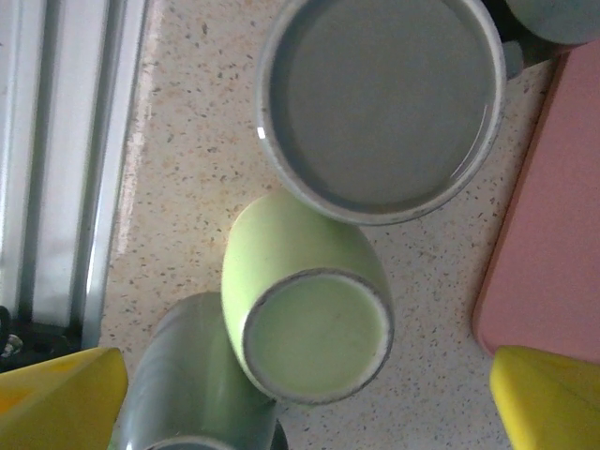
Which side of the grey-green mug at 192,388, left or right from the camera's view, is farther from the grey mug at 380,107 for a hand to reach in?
left

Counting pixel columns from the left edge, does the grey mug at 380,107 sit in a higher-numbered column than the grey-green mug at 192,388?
yes

